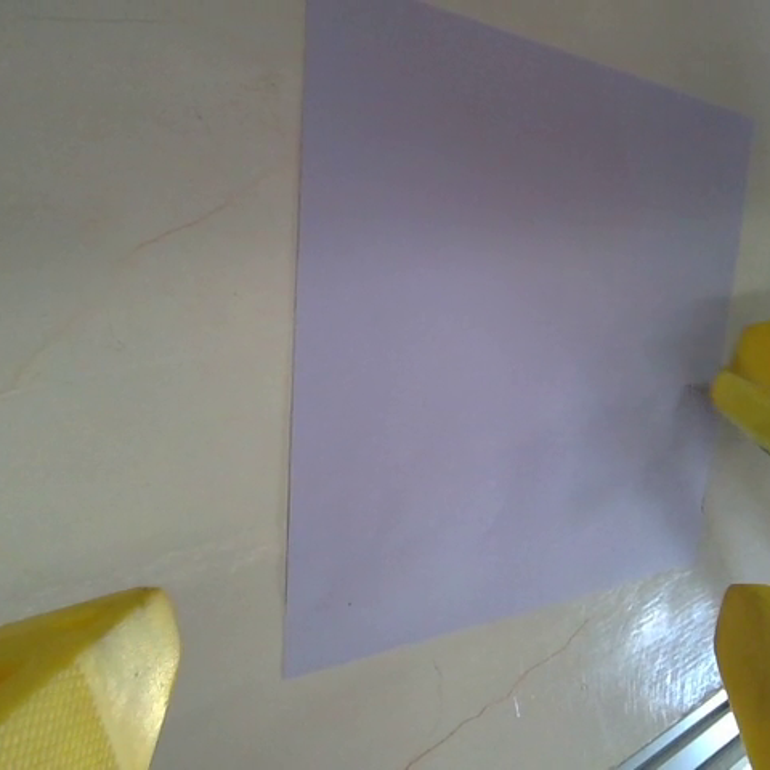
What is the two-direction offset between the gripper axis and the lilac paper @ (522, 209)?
2.5 centimeters to the right, then 3.4 centimeters up
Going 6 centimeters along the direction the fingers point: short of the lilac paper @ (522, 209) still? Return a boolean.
true
